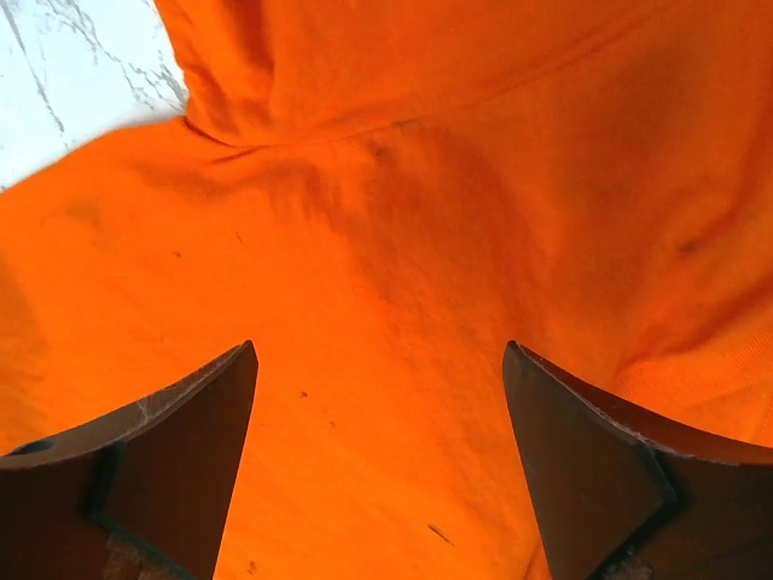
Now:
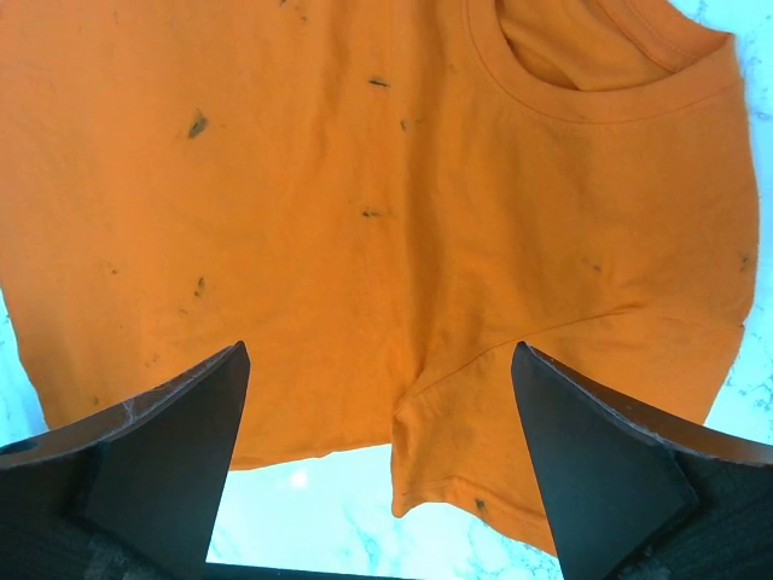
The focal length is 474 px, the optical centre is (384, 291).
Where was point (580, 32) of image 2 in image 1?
[671, 353]
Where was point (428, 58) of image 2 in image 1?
[449, 321]
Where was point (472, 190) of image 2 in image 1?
[494, 468]
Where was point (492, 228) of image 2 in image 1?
[512, 506]
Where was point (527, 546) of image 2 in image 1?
out of view
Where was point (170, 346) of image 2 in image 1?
hidden
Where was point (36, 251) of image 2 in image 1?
out of view
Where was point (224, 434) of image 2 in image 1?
on the gripper
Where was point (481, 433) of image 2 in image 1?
out of view
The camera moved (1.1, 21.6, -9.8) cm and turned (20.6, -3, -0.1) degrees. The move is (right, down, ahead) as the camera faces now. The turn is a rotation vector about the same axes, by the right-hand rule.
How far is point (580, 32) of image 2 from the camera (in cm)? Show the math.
Match in image 1: (671, 353)
Lens distortion: small
With the camera's turn undone = (671, 353) rotated by (-20.6, 3, 0.1) degrees = (746, 551)
Parallax in y = 551 − 32 = 519 px
Pixels from centre = 551 − 291 = 260 px
Depth = (focal length × move down − pixels from centre × move ahead) / parallax = (474 × 21.6 − 260 × (-9.8)) / 519 = (10238.4 − (-2548)) / 519 = 12786.4 / 519 = 24.6 cm
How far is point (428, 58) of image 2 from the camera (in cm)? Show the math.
Match in image 1: (449, 321)
Lens distortion: small
With the camera's turn undone = (449, 321) rotated by (-20.6, 3, 0.1) degrees = (482, 506)
Parallax in y = 506 − 58 = 448 px
Pixels from centre = 506 − 291 = 215 px
Depth = (focal length × move down − pixels from centre × move ahead) / parallax = (474 × 21.6 − 215 × (-9.8)) / 448 = (10238.4 − (-2107)) / 448 = 12345.4 / 448 = 27.6 cm
